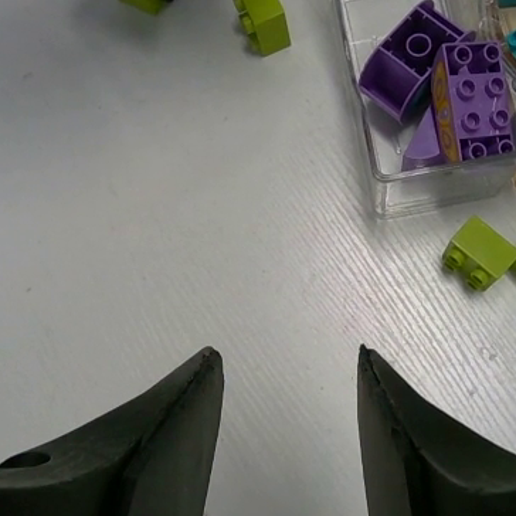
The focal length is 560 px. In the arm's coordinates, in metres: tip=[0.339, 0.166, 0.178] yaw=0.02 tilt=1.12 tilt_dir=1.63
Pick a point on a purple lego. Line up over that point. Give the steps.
Purple lego: pixel (471, 97)
Where the gripper would land: (321, 396)
Offset right in the picture ≈ 0.077 m
Offset up in the picture ≈ 0.141 m
Picture right, in the arm's axes = (cos(yaw), sin(yaw)) = (cos(0.02), sin(0.02)) = (1.000, 0.020)
Picture up, in the arm's axes = (-sin(yaw), cos(yaw)) = (-0.020, 1.000)
Move = offset right × picture right + offset up × picture up = 0.077 × (1.000, 0.020) + 0.141 × (-0.020, 1.000) = (0.074, 0.143) m
New position = tip + move = (0.339, 0.166) + (0.074, 0.143) = (0.413, 0.309) m
Length of the move = √(0.074² + 0.143²) = 0.161 m
Lined up to begin with (within 0.02 m)? 0.161 ≥ 0.02, so no
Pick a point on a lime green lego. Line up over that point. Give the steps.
Lime green lego: pixel (262, 19)
Where the gripper would land: (321, 396)
Offset right in the picture ≈ -0.033 m
Offset up in the picture ≈ 0.212 m
Picture right, in the arm's axes = (cos(yaw), sin(yaw)) = (cos(0.02), sin(0.02)) = (1.000, 0.020)
Picture up, in the arm's axes = (-sin(yaw), cos(yaw)) = (-0.020, 1.000)
Move = offset right × picture right + offset up × picture up = -0.033 × (1.000, 0.020) + 0.212 × (-0.020, 1.000) = (-0.037, 0.211) m
New position = tip + move = (0.339, 0.166) + (-0.037, 0.211) = (0.302, 0.377) m
Length of the move = √((-0.037)² + 0.211²) = 0.214 m
Lined up to begin with (within 0.02 m)? 0.214 ≥ 0.02, so no
